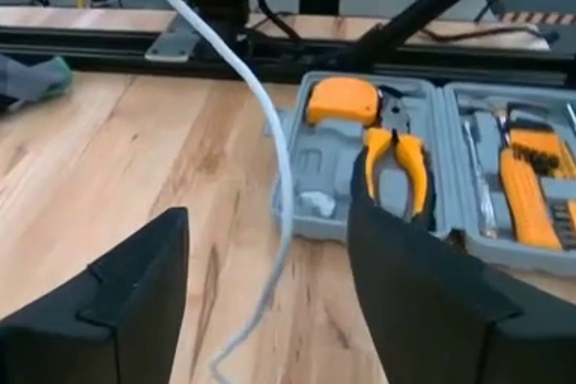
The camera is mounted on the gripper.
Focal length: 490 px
**Is the target, the grey tool case at pixel (325, 145), left or right of where the fingers are?**
Looks like right.

**how far in front of the tool tip is the grey tool case at pixel (325, 145), along the approach
Answer in centimetres. No need to be exact.**
Approximately 29cm.

